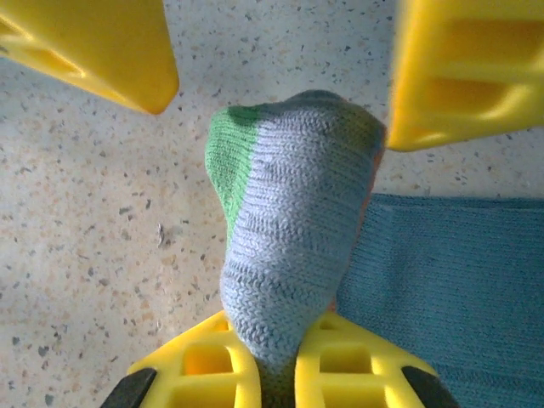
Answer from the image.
The alignment correction needed for the sock located at (291, 163) in the gripper's own frame is 0.1 inches to the right and 1.8 inches up.
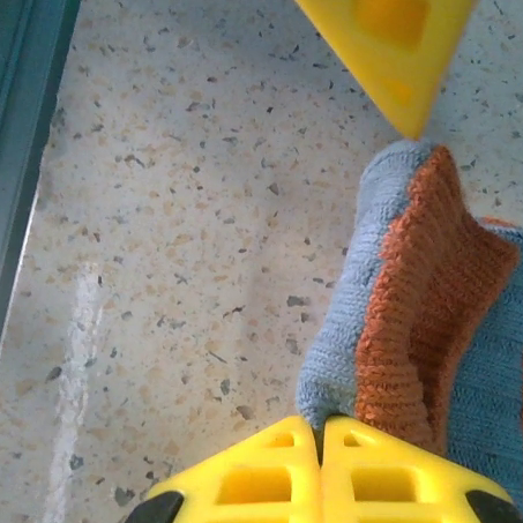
The alignment correction needed for the sock located at (515, 353) in the gripper's own frame is 1.8 inches to the right and 0.3 inches up.
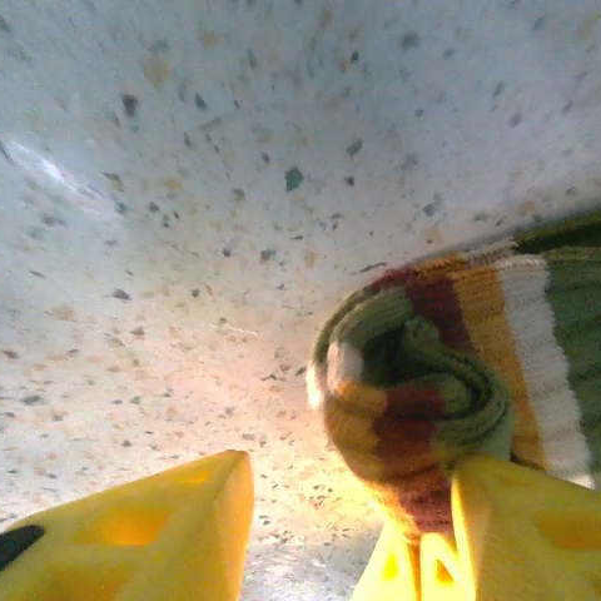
The alignment correction needed for the sock located at (571, 349) in the gripper's own frame is 1.9 inches to the right and 0.6 inches up.
